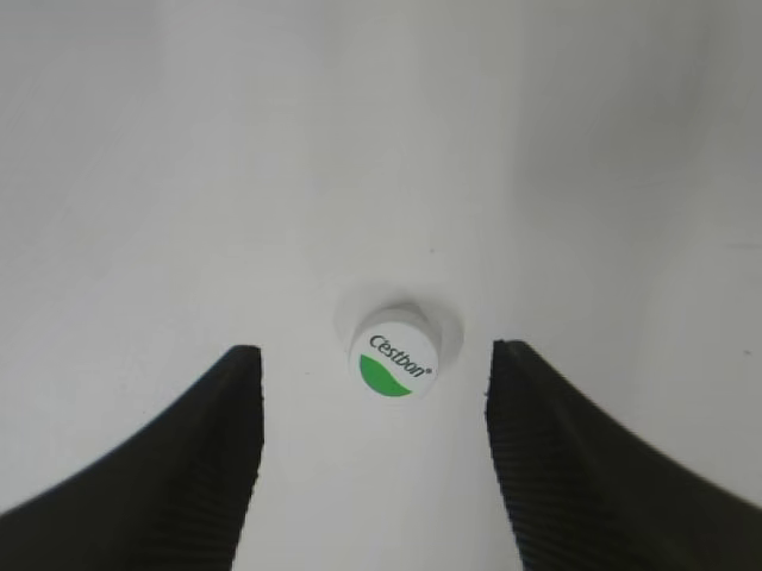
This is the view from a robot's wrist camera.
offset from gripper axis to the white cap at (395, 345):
right: 7 millimetres, down: 35 millimetres
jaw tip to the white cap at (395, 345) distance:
79 millimetres
